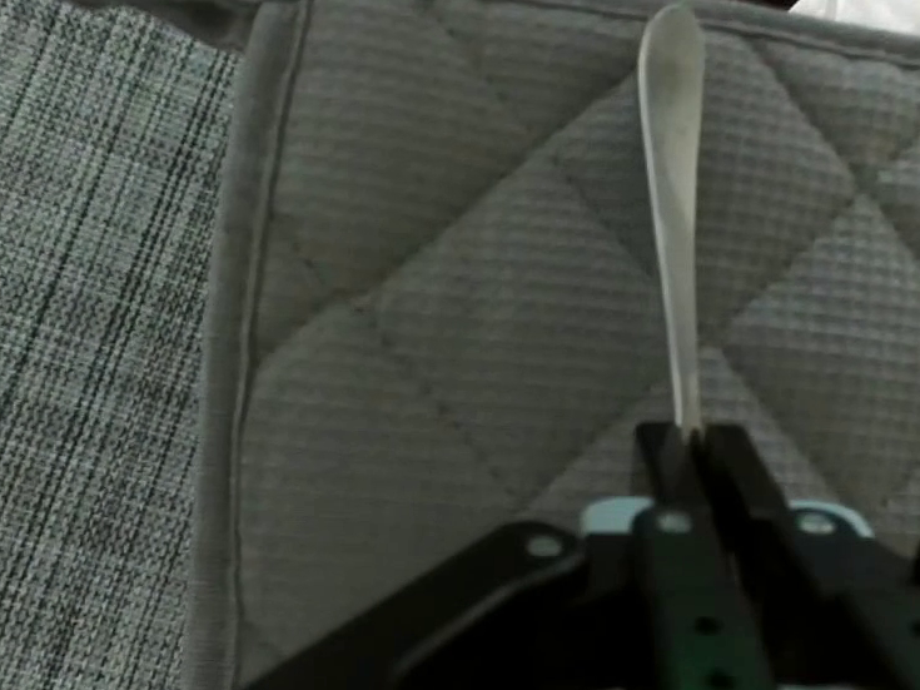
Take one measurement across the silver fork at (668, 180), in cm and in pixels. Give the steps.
Real span ≈ 7.1 cm
Edges: (667, 356), (671, 4)
Span in pixels = sqrt((671 - 667)^2 + (356 - 4)^2) = 352 px
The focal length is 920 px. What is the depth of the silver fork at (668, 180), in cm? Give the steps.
Distance from the camera = focal length * real span / span in pixels = 920 * 7.1 / 352 = 18.6 cm
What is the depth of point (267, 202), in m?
0.18
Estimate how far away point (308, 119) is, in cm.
18.0
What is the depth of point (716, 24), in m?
0.19
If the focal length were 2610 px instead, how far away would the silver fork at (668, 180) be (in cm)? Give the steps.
Distance from the camera = focal length * real span / span in pixels = 2610 * 7.1 / 352 = 52.6 cm
